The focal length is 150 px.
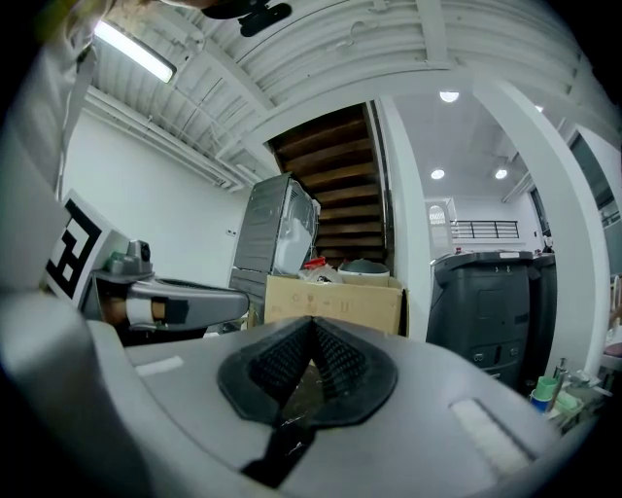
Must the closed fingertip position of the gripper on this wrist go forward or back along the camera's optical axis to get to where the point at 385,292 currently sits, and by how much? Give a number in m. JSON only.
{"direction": "forward", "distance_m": 0.286}

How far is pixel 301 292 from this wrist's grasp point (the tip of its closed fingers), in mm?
419

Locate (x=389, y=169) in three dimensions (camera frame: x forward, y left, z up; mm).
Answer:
(1789, -1057, 1072)

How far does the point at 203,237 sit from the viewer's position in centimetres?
215.8

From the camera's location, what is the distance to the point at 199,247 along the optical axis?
209.4cm

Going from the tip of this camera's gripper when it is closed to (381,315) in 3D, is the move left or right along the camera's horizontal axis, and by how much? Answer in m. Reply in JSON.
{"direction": "right", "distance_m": 0.205}

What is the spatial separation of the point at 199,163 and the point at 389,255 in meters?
3.31

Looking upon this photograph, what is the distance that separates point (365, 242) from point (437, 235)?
3.434ft

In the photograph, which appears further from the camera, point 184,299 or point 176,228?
point 176,228

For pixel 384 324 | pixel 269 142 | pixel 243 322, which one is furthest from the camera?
pixel 269 142

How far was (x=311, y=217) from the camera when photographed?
1.40 meters

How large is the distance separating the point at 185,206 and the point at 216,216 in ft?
1.88

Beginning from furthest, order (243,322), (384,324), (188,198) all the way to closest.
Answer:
(188,198), (243,322), (384,324)

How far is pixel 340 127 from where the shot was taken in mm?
1291

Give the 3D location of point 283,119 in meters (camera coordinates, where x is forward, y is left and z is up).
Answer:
(1.214, 0.309, 1.303)

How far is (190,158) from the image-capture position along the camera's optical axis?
5.163ft

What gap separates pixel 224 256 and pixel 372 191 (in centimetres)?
267.5

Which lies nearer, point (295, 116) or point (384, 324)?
point (384, 324)

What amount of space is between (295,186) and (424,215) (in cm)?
97.5

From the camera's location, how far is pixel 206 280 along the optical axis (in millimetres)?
2180

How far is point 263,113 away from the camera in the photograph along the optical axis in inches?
46.65

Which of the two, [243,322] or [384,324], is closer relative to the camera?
[384,324]

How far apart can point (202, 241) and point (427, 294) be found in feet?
9.38

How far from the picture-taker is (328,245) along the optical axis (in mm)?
2546

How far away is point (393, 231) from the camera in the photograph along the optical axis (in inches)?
90.17

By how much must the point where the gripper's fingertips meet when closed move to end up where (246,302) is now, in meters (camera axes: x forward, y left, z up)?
(0.027, 0.059, -0.002)

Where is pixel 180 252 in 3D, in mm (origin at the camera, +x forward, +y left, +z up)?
(1818, 2057, -91)
